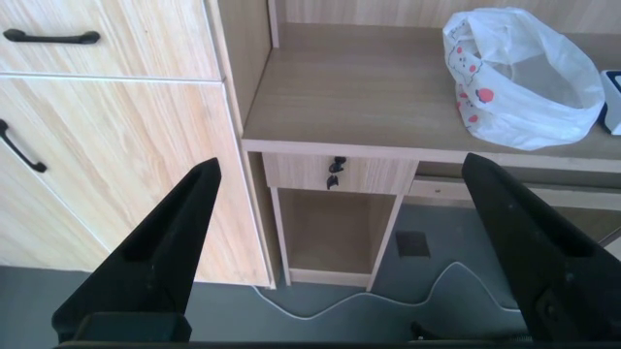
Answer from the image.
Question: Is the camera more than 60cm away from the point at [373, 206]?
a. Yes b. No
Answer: a.

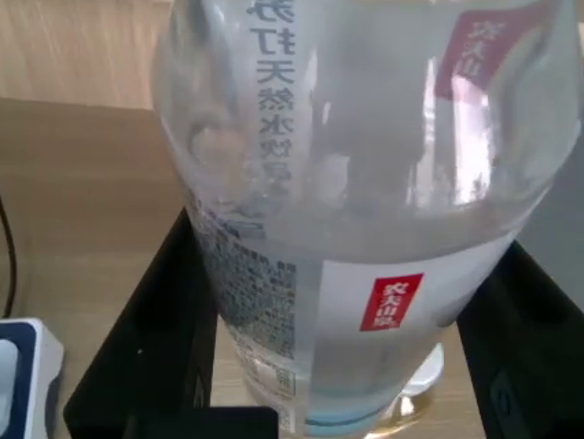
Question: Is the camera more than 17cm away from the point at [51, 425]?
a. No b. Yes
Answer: b.

